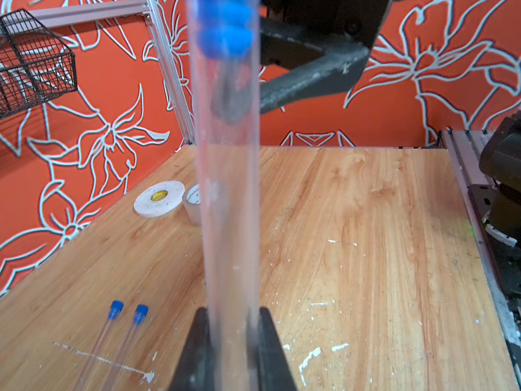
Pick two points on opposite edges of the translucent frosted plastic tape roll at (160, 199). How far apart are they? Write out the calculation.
Actual size ~ 12.2 cm
Opposite edges: (135, 210), (184, 188)
Size in pixels = sqrt((184 - 135)**2 + (210 - 188)**2) = 54 px
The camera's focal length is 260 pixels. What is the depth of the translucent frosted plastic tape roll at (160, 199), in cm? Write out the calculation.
Depth = focal length * actual size / size in pixels = 260 * 12.2 / 54 = 58.7 cm
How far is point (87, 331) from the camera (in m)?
0.366
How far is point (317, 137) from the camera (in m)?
0.724
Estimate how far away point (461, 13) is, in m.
0.479
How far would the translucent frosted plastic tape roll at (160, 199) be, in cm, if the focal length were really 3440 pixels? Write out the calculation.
Depth = focal length * actual size / size in pixels = 3440 * 12.2 / 54 = 777.2 cm
